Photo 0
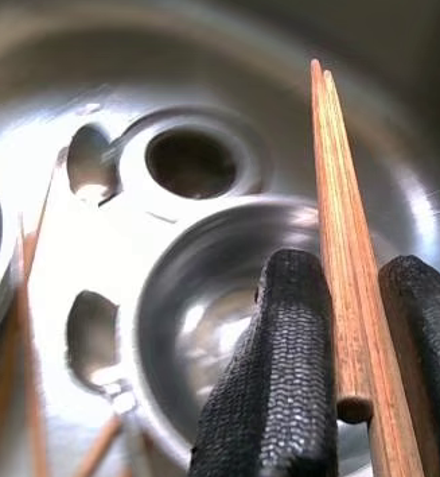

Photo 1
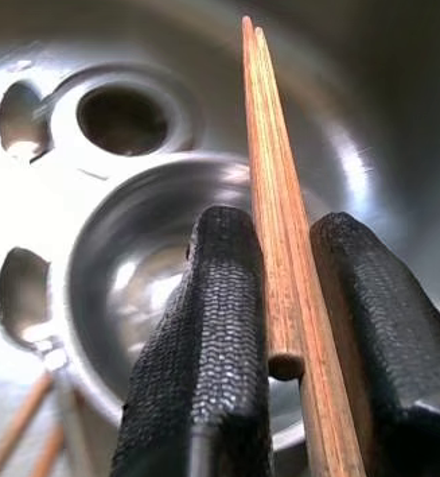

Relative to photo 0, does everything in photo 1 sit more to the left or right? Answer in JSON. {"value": "left"}
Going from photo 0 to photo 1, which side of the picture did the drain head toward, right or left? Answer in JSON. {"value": "left"}
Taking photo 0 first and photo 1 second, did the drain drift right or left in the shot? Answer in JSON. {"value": "left"}
